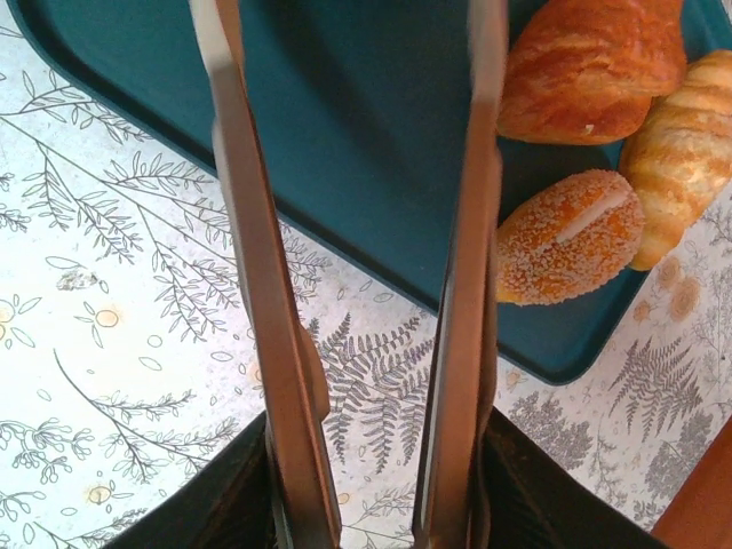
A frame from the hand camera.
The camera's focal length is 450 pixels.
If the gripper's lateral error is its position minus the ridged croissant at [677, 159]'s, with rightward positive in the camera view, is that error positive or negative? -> Negative.
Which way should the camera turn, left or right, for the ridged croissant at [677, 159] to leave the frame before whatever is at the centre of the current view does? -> Left.
